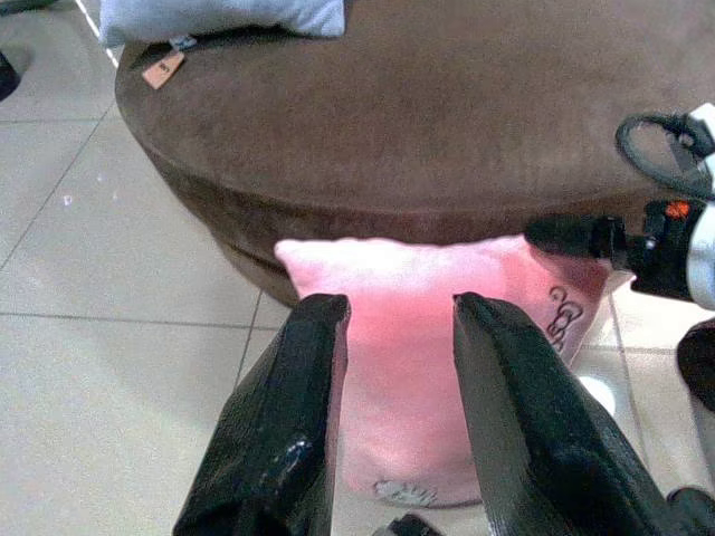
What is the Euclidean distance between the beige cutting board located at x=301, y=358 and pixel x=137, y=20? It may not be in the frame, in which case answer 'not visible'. not visible
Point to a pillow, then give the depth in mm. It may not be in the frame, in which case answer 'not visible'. x=402, y=370, 378 mm
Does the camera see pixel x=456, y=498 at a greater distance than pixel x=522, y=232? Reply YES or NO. YES
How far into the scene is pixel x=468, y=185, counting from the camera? Somewhere near 371 mm.
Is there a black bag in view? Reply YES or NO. NO
